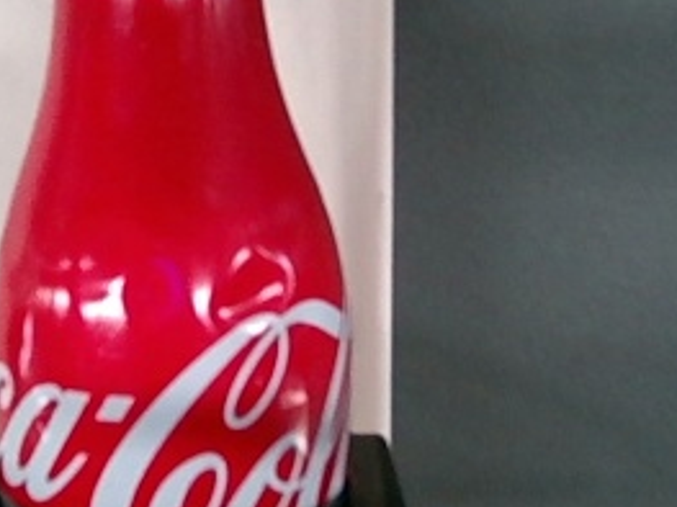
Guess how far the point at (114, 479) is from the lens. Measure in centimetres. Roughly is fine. 12 centimetres.
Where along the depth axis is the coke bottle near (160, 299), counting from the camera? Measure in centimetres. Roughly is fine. 12 centimetres.
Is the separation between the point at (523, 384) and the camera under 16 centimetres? No.
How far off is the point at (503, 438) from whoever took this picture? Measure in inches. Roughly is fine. 10 inches.
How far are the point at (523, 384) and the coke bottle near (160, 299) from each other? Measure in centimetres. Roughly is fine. 14 centimetres.
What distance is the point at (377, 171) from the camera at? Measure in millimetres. 219 millimetres.
